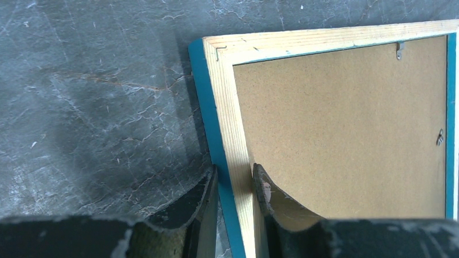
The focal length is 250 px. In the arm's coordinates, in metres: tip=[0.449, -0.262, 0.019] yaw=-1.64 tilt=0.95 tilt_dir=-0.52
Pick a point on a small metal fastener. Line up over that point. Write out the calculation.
Small metal fastener: at (440, 133)
Where the gripper would land: (235, 170)
Error right in the picture ≈ 0.297 m
Error up in the picture ≈ 0.016 m
Picture right, in the arm's axes = (cos(yaw), sin(yaw)) = (cos(-1.64), sin(-1.64)) = (-0.069, -0.998)
Picture up, in the arm's axes = (-sin(yaw), cos(yaw)) = (0.998, -0.069)
Move = error right × picture right + error up × picture up = 0.297 × (-0.069, -0.998) + 0.016 × (0.998, -0.069) = (-0.005, -0.298) m
New position = tip + move = (0.449, -0.262) + (-0.005, -0.298) = (0.444, -0.560) m
Length of the move = √((-0.005)² + (-0.298)²) = 0.298 m
Already lined up (within 0.02 m)? 0.298 ≥ 0.02, so no
